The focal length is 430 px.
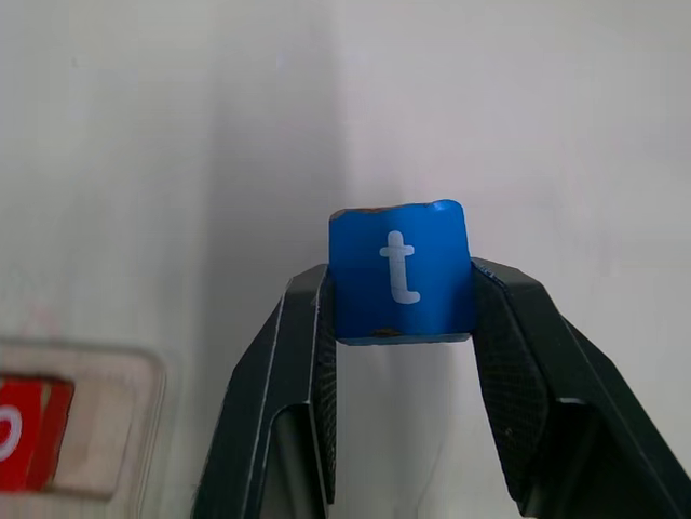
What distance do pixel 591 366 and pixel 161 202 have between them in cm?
14.3

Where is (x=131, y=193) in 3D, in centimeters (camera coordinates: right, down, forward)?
(-7.8, -2.5, 15.9)

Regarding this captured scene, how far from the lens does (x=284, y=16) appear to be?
17.5 cm

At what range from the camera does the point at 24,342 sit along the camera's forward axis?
0.469ft

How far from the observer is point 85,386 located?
0.135 m

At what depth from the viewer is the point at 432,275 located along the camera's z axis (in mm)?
94

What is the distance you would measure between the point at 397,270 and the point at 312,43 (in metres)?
0.117

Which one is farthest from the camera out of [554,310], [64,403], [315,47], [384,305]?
[315,47]

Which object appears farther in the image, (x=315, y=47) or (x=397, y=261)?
(x=315, y=47)

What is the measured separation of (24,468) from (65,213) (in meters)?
0.088

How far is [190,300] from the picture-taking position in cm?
14.1

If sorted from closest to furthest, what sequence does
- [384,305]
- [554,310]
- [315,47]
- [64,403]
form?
1. [554,310]
2. [384,305]
3. [64,403]
4. [315,47]

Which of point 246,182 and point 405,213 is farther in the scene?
point 246,182

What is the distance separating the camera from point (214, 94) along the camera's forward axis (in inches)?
6.53

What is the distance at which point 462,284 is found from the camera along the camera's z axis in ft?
0.308

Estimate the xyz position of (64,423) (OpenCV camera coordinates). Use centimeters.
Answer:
(-8.6, 5.1, 13.2)

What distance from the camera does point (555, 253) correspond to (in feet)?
0.413

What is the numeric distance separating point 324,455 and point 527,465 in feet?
0.104

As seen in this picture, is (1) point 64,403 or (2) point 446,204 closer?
(2) point 446,204

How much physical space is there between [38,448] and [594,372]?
15.0cm

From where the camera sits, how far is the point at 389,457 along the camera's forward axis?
11.5 cm

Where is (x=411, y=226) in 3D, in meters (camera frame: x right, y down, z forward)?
(0.016, -0.007, 0.098)

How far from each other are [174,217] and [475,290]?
0.360ft
